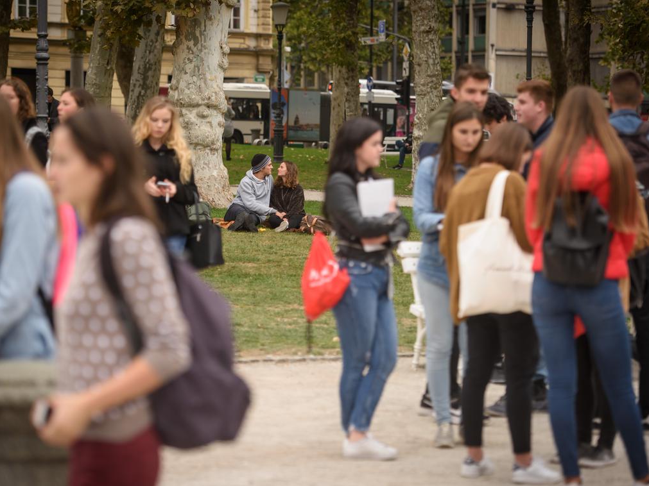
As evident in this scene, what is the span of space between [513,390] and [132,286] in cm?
554

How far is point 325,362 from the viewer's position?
17.6 metres

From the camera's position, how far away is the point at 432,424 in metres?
14.2

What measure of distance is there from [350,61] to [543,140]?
182 ft

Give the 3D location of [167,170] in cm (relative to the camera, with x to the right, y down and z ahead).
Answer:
(-106, -48, 1615)

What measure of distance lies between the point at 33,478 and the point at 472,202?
4.81 meters

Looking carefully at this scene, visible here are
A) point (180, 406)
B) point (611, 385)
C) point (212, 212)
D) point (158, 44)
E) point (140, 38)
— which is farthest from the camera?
point (158, 44)

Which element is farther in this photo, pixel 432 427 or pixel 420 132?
pixel 420 132

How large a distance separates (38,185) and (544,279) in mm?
3488

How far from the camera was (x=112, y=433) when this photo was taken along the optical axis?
6.37m

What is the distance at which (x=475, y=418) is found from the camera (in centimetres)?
1181

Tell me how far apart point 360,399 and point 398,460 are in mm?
381

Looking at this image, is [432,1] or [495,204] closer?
[495,204]

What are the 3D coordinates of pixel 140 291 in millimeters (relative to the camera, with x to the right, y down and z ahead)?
(-472, 124, 6164)

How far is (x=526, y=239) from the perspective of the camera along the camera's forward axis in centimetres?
1158

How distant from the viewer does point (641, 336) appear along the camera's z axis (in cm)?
1381

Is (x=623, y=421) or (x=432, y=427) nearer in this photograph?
(x=623, y=421)

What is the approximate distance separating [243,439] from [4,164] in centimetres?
567

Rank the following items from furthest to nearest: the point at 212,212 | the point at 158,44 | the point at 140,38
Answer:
the point at 158,44
the point at 140,38
the point at 212,212

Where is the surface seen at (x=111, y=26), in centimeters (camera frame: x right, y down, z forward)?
(-407, -413, 4590)

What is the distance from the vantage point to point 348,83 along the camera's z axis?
73885 millimetres

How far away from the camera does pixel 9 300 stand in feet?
24.2

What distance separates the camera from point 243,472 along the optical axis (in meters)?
11.9
